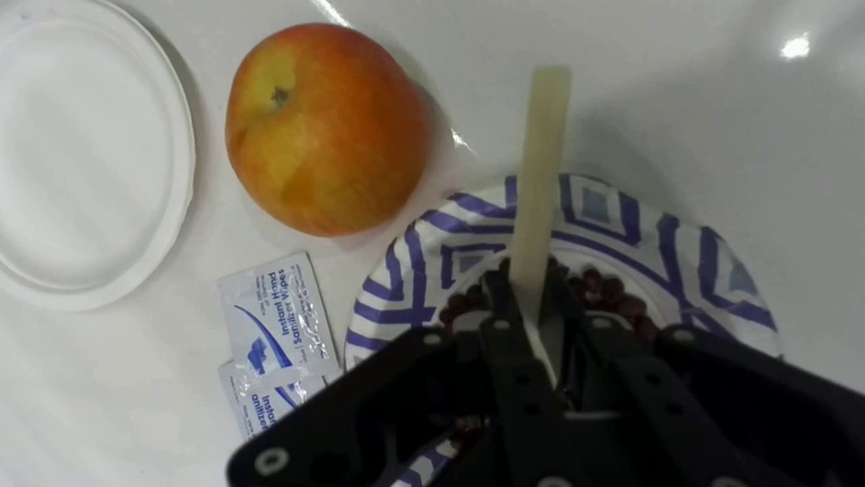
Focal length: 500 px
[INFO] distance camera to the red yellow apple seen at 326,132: 0.16 metres.
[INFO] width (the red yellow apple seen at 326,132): 0.07 metres.
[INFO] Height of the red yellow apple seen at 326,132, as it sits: 0.06 metres.
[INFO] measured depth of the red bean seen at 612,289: 0.19 metres.
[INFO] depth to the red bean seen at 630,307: 0.19 metres.
